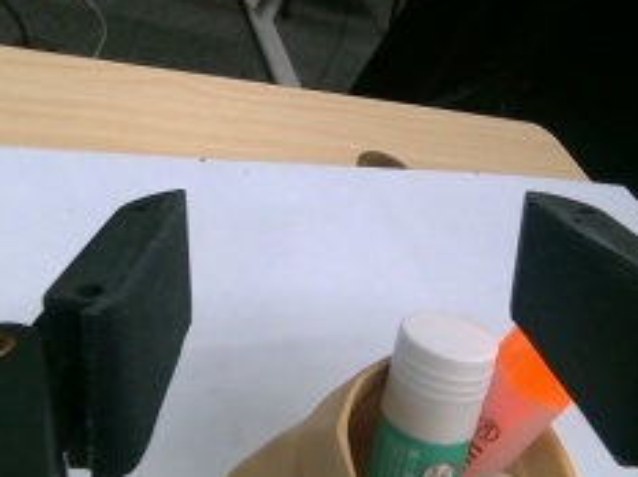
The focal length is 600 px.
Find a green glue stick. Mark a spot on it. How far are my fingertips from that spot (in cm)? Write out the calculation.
Where the fingertips would meet: pixel (367, 241), depth ≈ 11.2 cm
Green glue stick: pixel (442, 365), depth ≈ 14.3 cm
Forward = object depth - fingertip depth = 14.3 - 11.2 = 3.1 cm
Right of the fingertips ≈ 2.1 cm
Down from the fingertips ≈ 3.1 cm
Distance = sqrt(forward^2 + right^2 + down^2) = sqrt(3.1^2 + 2.1^2 + 3.1^2) = 4.9 cm
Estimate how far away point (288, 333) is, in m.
0.255
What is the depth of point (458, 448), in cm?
14.9
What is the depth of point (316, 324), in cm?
26.4
